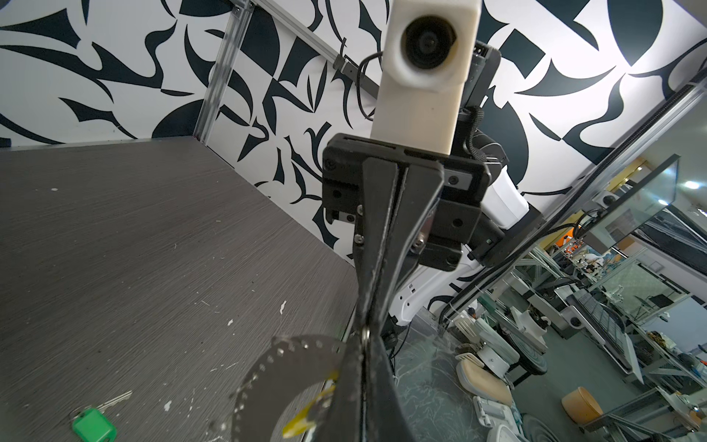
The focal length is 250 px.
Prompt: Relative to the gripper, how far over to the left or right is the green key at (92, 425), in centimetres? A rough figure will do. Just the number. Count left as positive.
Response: 31

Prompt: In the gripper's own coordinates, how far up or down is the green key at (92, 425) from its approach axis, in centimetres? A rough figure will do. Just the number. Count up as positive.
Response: -25

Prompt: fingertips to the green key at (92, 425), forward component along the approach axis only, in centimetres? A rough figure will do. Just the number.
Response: 9

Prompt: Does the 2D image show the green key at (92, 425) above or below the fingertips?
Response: below

